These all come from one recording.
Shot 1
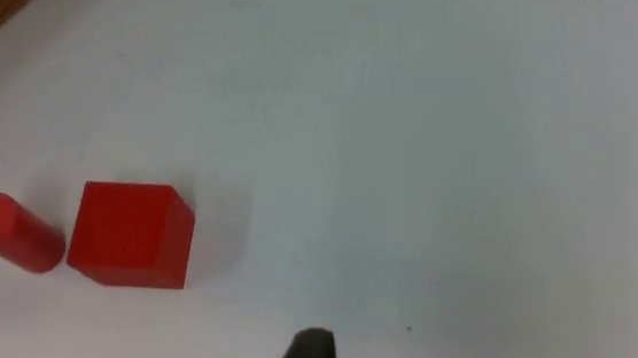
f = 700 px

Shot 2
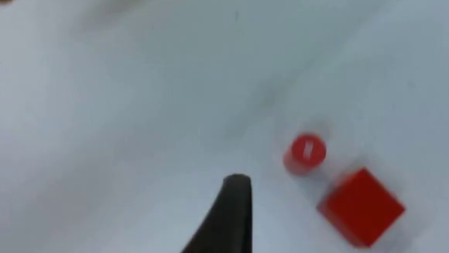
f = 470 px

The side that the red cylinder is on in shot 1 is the left.
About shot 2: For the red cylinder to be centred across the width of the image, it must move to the left.
